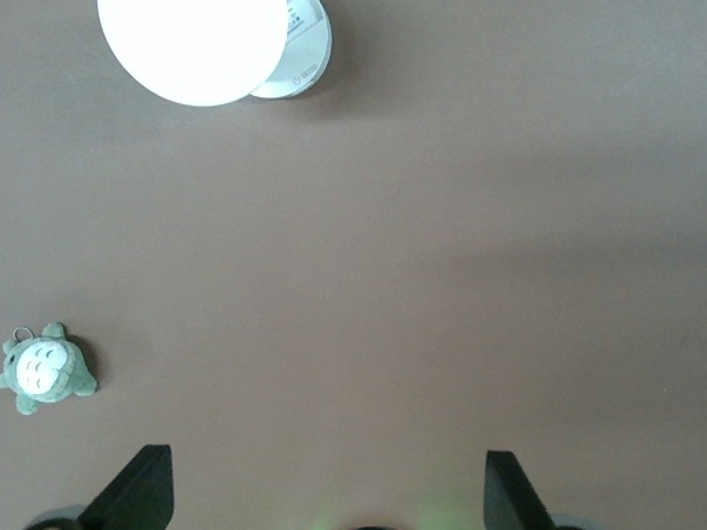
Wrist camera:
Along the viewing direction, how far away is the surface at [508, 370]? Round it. 0.64 m.
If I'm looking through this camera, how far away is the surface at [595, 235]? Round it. 0.59 m.
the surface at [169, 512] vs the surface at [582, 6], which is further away The surface at [582, 6].
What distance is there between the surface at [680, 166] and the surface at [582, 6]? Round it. 0.20 m.
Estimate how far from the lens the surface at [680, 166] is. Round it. 0.57 m.
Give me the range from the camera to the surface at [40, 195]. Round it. 0.62 m.
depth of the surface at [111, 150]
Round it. 0.60 m.
